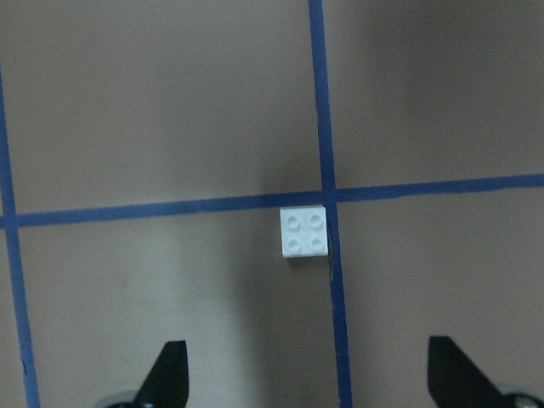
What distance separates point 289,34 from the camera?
28.8 cm

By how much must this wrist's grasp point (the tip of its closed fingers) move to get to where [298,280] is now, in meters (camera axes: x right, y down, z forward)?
(0.006, 0.000, 0.140)

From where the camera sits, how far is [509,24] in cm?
28.5

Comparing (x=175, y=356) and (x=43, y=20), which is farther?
(x=43, y=20)

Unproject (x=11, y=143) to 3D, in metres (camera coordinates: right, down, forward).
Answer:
(-0.198, -0.047, 0.296)

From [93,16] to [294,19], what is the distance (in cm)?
14.8

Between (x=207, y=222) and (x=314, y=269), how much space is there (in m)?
0.089

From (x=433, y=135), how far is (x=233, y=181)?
152mm

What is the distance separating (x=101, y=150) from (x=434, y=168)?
0.249 m

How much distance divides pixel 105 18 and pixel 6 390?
0.977ft

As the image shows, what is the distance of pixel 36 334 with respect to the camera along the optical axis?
12.03 inches

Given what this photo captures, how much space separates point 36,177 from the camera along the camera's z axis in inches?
11.71

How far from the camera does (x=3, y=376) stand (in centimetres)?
30.8

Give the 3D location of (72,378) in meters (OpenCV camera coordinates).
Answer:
(-0.158, 0.136, 0.308)

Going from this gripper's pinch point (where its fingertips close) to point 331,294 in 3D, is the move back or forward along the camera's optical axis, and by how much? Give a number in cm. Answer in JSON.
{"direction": "forward", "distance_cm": 14.0}

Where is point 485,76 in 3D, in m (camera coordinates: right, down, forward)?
(0.155, -0.095, 0.288)

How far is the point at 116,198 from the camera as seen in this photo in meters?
0.298

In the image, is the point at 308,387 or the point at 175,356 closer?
the point at 175,356

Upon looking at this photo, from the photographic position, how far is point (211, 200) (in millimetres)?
297

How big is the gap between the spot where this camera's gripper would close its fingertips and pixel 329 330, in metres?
0.150

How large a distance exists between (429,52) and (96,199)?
0.886 feet

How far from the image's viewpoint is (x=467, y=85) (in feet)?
0.945

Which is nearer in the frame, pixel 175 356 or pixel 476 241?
pixel 175 356

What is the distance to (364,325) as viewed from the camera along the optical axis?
30.2 centimetres

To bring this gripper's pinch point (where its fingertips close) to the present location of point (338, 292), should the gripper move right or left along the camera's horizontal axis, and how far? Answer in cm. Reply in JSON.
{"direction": "right", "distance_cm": 3.7}
